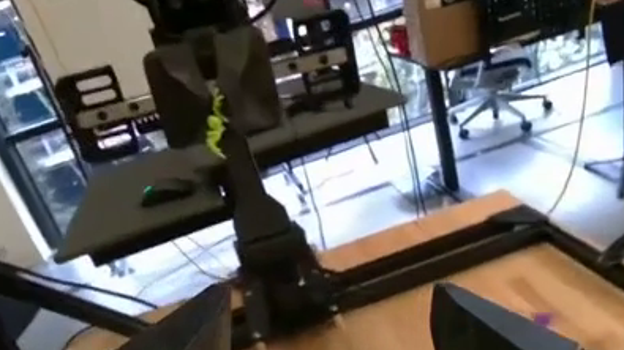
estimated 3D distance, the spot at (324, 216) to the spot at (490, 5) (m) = 1.38
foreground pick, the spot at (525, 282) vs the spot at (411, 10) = spot at (525, 282)
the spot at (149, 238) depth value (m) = 1.01
